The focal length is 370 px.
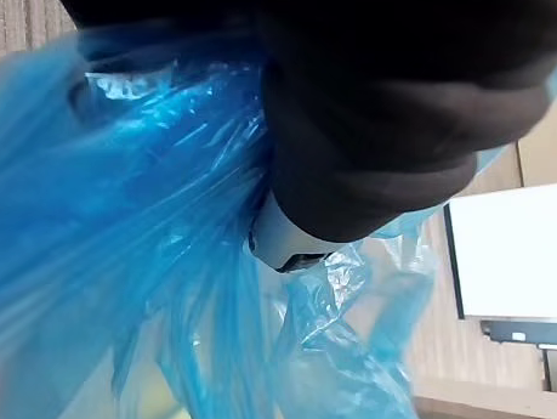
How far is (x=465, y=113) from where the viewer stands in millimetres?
72

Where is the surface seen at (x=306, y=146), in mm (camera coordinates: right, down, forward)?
(7, -16, 93)

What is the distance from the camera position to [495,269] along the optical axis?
1.975 metres

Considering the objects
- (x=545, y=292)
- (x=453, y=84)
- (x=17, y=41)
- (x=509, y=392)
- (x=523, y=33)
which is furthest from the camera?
(x=545, y=292)

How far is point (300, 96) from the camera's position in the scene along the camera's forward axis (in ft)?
0.277

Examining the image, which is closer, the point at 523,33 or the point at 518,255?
the point at 523,33

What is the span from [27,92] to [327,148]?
161 mm

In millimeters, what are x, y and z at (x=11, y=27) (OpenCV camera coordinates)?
(-418, -286, 573)

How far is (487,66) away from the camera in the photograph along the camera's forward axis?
0.198 ft

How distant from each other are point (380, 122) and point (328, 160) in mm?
16

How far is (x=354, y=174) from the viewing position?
0.098 meters

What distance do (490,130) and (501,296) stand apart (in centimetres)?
226.4

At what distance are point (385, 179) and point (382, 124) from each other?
16mm

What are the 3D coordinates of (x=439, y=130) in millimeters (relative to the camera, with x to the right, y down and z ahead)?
(36, -18, 80)

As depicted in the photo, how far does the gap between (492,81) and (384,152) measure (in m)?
0.033

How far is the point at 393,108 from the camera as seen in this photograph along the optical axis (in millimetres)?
84

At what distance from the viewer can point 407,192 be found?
9.8cm

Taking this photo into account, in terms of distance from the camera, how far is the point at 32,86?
172 millimetres

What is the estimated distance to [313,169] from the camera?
0.097 metres

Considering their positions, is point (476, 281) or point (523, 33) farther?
point (476, 281)

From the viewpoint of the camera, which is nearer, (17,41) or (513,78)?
(513,78)

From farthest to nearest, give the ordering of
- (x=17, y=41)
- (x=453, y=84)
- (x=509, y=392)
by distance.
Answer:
1. (x=17, y=41)
2. (x=509, y=392)
3. (x=453, y=84)
